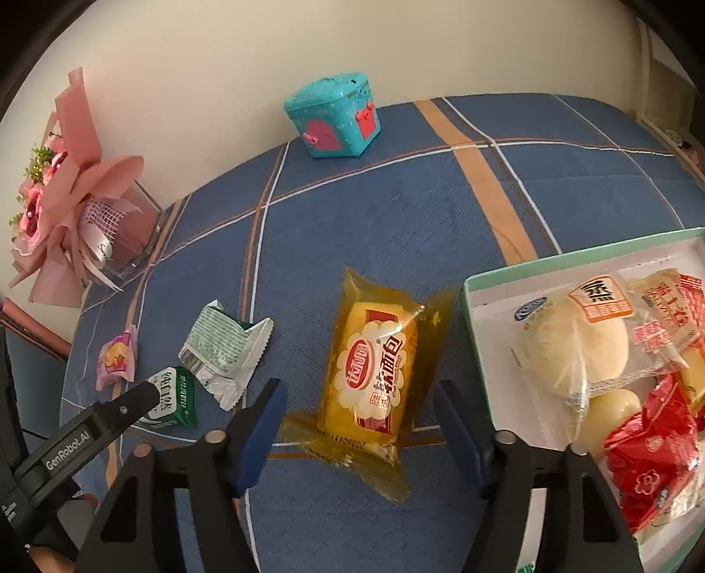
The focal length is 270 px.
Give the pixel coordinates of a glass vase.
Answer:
(149, 213)

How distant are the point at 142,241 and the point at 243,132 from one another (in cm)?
24.0

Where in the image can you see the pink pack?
(117, 357)

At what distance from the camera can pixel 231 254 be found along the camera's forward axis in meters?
0.246

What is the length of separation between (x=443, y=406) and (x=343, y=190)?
0.208 m

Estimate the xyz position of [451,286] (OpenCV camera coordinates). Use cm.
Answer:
(6.0, -1.5, 16.4)

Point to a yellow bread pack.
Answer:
(375,375)

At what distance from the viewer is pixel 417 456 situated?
0.126 m

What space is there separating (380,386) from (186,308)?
228mm

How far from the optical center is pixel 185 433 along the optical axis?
174mm

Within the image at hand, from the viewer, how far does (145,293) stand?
0.284 meters

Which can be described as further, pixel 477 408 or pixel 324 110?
pixel 324 110

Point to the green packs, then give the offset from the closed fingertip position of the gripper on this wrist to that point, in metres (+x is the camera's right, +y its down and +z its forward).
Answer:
(224, 347), offset (-0.089, -0.012, 0.035)

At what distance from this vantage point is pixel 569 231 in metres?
0.151

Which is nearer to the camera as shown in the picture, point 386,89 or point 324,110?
point 324,110

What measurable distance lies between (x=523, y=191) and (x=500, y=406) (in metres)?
0.174

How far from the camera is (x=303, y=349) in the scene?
0.577 ft

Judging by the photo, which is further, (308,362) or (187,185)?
(187,185)

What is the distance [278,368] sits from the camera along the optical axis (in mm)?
175

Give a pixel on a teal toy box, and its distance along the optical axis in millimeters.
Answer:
[334, 117], 218 millimeters

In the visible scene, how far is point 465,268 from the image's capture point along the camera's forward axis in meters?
0.166

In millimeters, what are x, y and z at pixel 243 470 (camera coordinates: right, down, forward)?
(-32, 46, 63)
